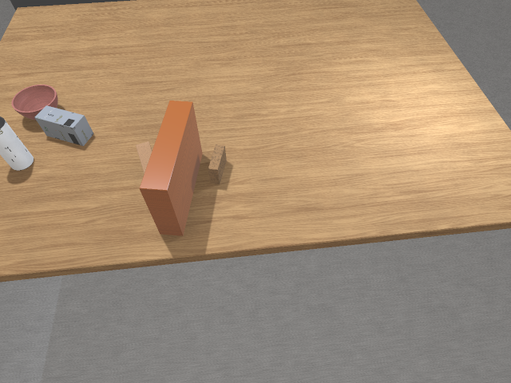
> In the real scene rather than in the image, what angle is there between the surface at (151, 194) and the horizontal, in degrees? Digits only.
90
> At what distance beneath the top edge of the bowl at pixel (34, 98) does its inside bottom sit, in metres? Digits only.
0.052
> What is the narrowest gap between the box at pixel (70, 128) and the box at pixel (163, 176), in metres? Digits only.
0.249
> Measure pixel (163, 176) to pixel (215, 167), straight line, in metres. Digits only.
0.175
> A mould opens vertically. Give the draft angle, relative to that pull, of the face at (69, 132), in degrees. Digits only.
0
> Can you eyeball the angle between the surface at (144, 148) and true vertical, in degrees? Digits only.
90
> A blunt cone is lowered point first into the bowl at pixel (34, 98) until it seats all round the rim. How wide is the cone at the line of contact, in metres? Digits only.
0.103
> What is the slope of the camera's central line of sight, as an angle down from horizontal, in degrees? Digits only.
55
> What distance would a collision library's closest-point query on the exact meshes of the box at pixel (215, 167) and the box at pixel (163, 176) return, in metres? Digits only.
0.035
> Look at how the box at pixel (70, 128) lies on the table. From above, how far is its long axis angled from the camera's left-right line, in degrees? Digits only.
19
